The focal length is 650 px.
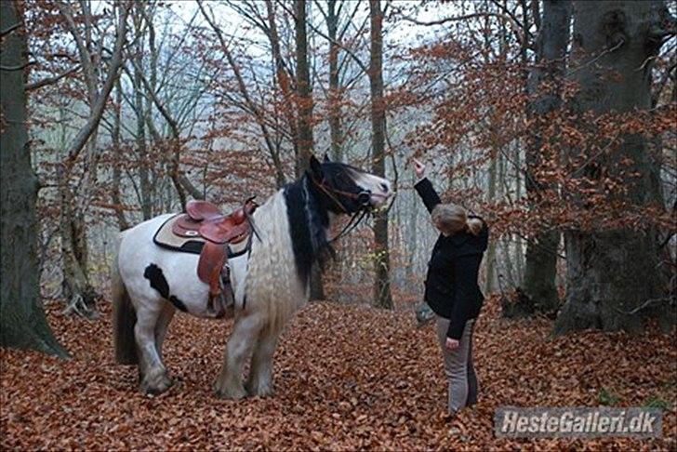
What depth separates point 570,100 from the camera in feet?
23.5

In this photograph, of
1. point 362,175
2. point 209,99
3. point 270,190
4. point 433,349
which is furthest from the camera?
point 209,99

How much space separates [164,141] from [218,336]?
24.6 ft

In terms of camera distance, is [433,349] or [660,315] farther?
[433,349]

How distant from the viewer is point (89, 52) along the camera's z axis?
10.9 metres

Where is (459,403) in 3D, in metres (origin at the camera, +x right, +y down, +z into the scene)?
(0.94, 1.38, 5.09)

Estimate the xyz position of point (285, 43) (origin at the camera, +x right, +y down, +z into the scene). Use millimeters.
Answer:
(-1533, -5332, 19109)

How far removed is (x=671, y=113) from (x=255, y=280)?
3.72 m

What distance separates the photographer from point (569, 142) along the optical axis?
20.6ft

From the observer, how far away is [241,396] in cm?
571

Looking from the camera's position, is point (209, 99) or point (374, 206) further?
point (209, 99)

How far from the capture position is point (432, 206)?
5.48 meters

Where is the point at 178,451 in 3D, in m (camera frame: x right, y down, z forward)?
(-1.03, 1.45, 4.21)

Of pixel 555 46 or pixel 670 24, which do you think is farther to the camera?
pixel 555 46

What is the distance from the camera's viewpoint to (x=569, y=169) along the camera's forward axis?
6.36m

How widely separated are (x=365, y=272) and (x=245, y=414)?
18659 millimetres

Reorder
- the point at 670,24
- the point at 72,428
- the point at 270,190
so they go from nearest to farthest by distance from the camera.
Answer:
1. the point at 72,428
2. the point at 670,24
3. the point at 270,190

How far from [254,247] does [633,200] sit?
398 centimetres

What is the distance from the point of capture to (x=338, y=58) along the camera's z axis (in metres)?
19.7

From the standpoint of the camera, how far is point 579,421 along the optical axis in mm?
4480

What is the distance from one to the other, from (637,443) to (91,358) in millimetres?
5864

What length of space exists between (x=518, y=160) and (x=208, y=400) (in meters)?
6.63

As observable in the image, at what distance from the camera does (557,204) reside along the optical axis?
6398 mm
